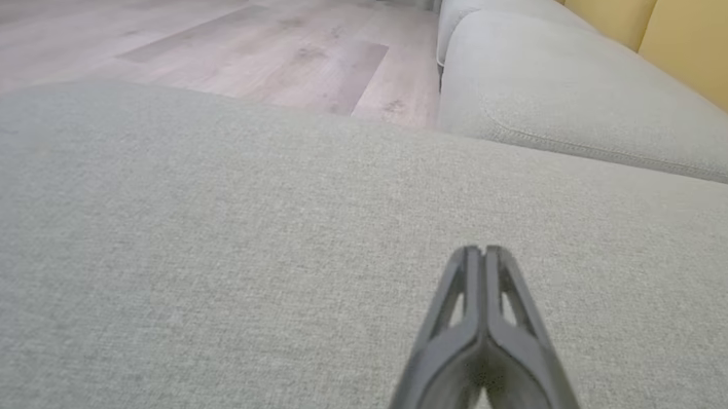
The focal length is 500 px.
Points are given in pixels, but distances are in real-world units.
Please compute the straight-line distance between the spot at pixel (322, 105) and the spot at pixel (162, 373).
1410 mm.

What's the distance between the spot at pixel (469, 2) and the spot at pixel (631, 42)?
589 mm.

How far away from the viewer does the spot at pixel (631, 42) sit?
1566 mm.

Please tell me whether the spot at pixel (469, 2) or the spot at pixel (162, 373) is farther from the camera.
The spot at pixel (469, 2).

quick check: the spot at pixel (115, 327) or the spot at pixel (322, 105) closer to cam?
The spot at pixel (115, 327).

camera to the spot at pixel (211, 268) distance pls
261 mm.

